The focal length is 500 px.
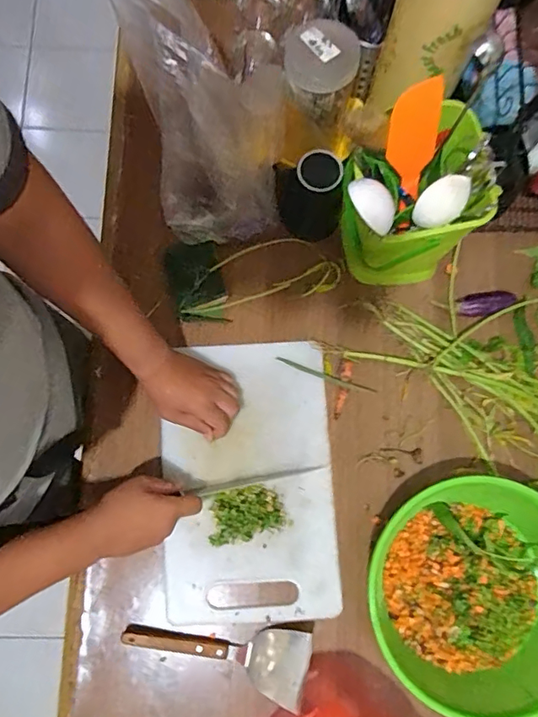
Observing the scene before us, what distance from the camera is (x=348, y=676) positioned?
62.8cm

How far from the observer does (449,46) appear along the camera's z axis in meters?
0.562

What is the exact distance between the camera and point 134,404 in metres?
0.701

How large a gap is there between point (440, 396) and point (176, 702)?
52.8 centimetres

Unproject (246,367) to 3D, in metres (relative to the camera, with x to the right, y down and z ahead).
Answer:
(-0.032, 0.014, 0.710)

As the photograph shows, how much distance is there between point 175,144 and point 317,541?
1.837 feet

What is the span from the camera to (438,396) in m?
0.701

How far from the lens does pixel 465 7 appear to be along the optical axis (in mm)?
515

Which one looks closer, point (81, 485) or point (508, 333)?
point (81, 485)

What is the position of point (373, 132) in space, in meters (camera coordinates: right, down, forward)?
(0.114, -0.244, 0.563)

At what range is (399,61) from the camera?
1.975 ft

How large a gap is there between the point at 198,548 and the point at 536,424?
0.488 m

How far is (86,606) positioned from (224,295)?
1.478 ft

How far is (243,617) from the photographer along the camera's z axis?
24.60 inches

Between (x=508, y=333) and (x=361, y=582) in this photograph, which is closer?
(x=361, y=582)

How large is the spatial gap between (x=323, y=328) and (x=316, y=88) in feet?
0.979

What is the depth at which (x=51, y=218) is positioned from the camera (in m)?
0.443

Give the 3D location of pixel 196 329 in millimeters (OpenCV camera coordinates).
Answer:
(-104, -40, 725)

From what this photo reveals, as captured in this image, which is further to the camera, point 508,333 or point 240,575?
point 508,333

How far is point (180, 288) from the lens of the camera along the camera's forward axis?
0.714 meters

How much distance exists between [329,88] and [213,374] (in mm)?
376
